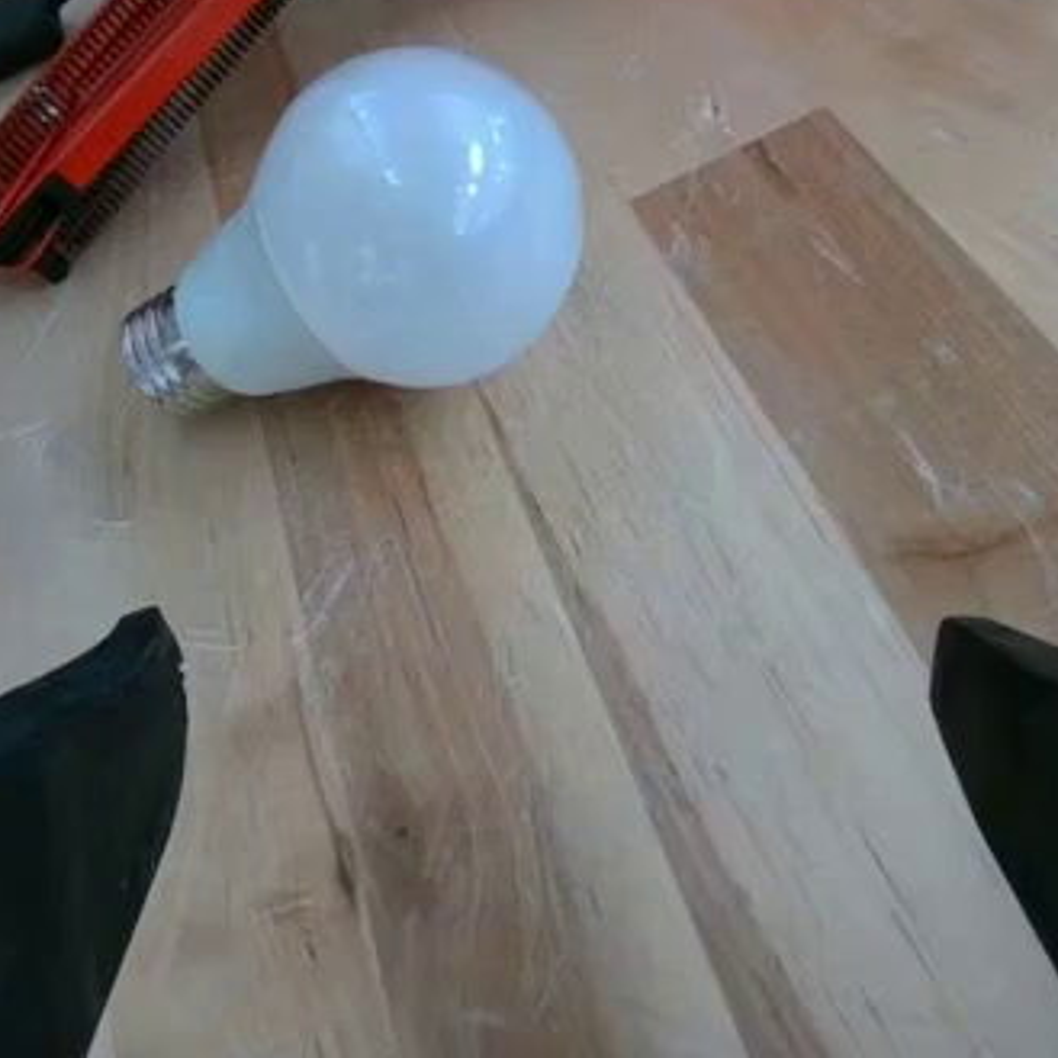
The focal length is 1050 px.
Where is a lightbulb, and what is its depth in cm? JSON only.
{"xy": [384, 271], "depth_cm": 16.4}
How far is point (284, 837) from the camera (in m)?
0.163
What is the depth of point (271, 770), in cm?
17.0
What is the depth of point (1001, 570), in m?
0.146
